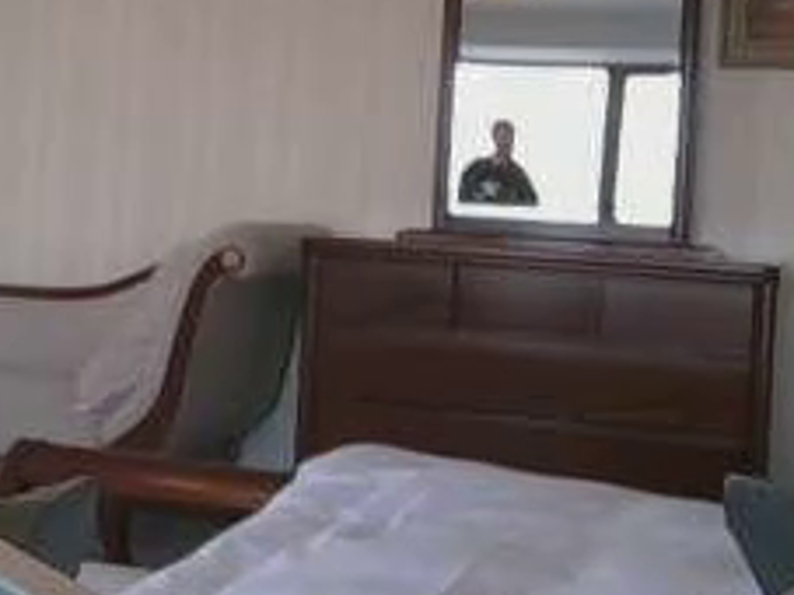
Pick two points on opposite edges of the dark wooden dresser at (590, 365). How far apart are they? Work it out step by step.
Physical span ≈ 112.3 cm
Edge pixels: (303, 341), (770, 380)
Span in pixels = √((770 − 303)² + (380 − 341)²) = 469 px
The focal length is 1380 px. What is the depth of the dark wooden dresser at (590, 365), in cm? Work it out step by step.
Distance = focal length × physical span ÷ span in pixels = 1380 × 112.3 ÷ 469 = 330.4 cm
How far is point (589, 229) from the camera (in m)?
3.713
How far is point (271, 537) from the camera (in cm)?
148.4
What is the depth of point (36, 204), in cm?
422.2
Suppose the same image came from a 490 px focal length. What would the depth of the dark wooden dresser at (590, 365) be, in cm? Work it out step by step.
Distance = focal length × physical span ÷ span in pixels = 490 × 112.3 ÷ 469 = 117.3 cm
